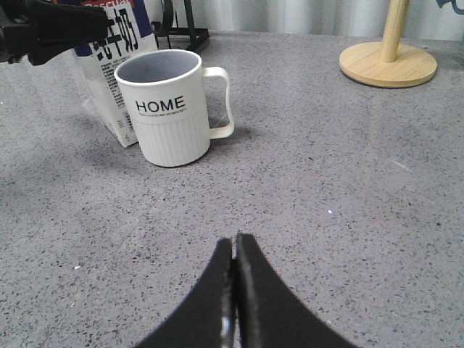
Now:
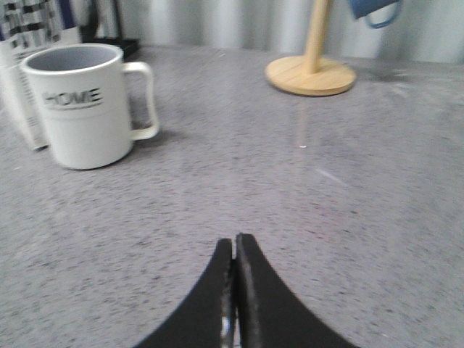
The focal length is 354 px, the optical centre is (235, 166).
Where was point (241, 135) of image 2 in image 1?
[315, 133]
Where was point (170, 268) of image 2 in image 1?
hidden
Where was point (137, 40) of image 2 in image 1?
[205, 30]
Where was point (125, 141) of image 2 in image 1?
[204, 141]
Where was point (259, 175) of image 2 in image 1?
[335, 178]
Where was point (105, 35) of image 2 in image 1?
[175, 26]
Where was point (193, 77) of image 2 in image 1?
[262, 67]
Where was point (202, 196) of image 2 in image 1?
[280, 197]
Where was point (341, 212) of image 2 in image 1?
[422, 221]
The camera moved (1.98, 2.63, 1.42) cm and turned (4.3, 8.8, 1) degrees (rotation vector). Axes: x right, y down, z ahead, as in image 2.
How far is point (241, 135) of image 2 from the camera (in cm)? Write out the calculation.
Same point in image 1: (315, 133)
Lens distortion: small
With the camera's turn undone = (315, 133) rotated by (-4.3, -8.8, -1) degrees = (259, 159)
Shift in y = 159 - 135 = 24 px
Pixels from centre = 159 - 166 = -7 px
Depth = (focal length * move down - pixels from centre * move ahead) / shift = (354 * 2.63 - (-7) * 1.42) / 24 = (931.02 - (-9.94)) / 24 = 940.96 / 24 = 39.2 cm
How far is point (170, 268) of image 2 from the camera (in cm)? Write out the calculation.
Same point in image 1: hidden, so can't triangulate
Depth by eye: about 23.7 cm
